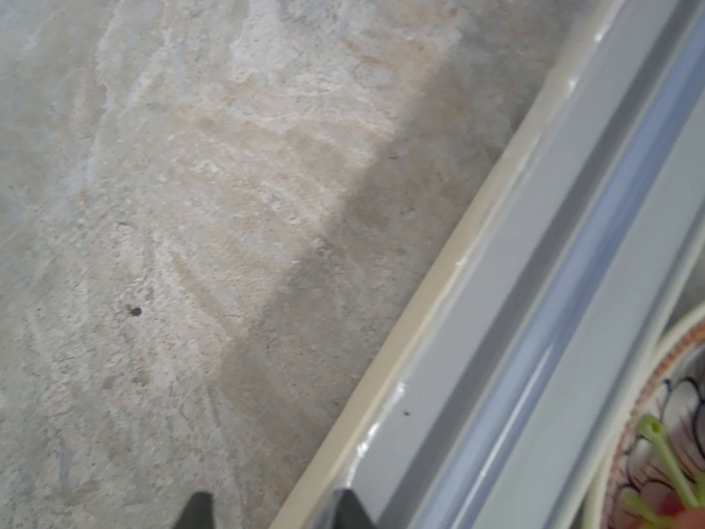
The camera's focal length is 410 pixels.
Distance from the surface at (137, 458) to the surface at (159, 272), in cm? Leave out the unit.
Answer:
7.0
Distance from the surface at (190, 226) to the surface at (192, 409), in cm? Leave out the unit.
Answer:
7.3
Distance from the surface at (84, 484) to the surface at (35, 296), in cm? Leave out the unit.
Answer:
7.5
